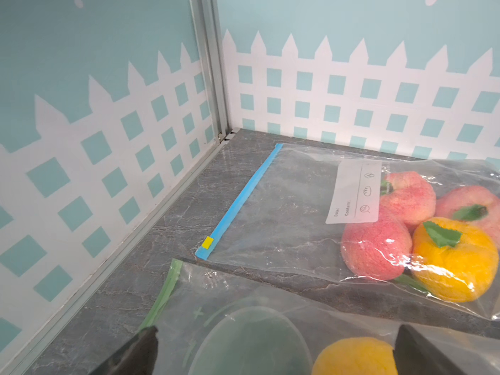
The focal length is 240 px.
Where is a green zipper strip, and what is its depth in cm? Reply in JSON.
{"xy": [176, 264], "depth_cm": 26.5}
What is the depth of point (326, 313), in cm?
23.4
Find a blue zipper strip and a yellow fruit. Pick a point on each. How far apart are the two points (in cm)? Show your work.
Blue zipper strip: pixel (202, 252), depth ≈ 28.0 cm
Yellow fruit: pixel (456, 270), depth ≈ 20.2 cm
Offset in the image plane ≈ 23.8 cm
Depth offset = 28.0 - 20.2 = 7.8 cm
Total distance = sqrt(offset in the image plane^2 + depth offset^2) = sqrt(23.8^2 + 7.8^2) = 25.0 cm
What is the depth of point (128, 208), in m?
0.354
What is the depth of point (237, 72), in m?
0.472
